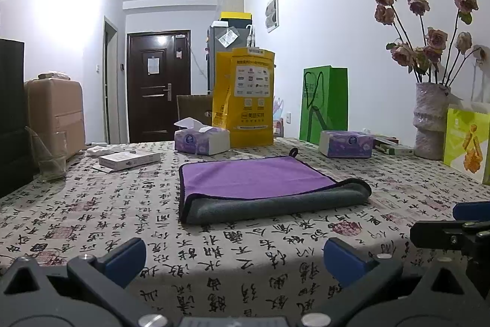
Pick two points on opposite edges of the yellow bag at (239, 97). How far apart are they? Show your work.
Actual size ≈ 19.2 cm
Edges: (213, 97), (273, 98)
Apparent size = √((273 - 213)² + (98 - 97)²) = 60 px
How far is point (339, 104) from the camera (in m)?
0.852
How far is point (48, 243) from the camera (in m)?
0.278
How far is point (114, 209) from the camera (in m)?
0.389
